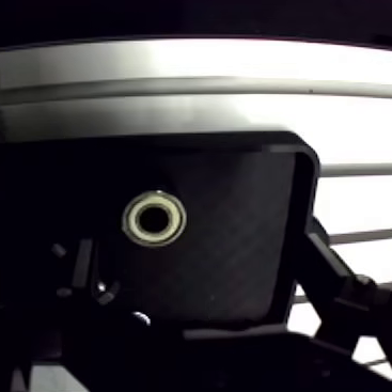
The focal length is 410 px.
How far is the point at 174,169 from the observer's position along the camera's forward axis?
21.6cm

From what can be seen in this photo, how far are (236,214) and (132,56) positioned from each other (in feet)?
0.342

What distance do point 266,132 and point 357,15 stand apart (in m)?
0.086

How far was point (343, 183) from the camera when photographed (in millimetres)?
244

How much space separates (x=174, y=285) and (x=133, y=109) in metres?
0.113

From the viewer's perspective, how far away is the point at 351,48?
0.206 metres

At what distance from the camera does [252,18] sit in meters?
0.194

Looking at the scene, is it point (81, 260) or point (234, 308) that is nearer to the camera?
point (81, 260)

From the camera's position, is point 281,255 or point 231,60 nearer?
point 231,60

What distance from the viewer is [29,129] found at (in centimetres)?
19.8

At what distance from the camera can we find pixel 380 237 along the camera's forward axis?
274 mm

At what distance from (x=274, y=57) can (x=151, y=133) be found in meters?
0.076

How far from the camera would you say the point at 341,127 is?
0.227 m

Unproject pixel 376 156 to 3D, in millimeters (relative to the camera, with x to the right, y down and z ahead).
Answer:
(114, -24, 240)

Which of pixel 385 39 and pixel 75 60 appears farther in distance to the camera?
pixel 385 39

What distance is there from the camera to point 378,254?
27.8cm

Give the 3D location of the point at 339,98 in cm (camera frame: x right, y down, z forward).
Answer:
(8.3, -5.4, 21.9)

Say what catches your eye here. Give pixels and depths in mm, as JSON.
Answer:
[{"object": "bearing", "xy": [157, 219], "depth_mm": 223}, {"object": "black tray", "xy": [242, 176], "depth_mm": 225}]
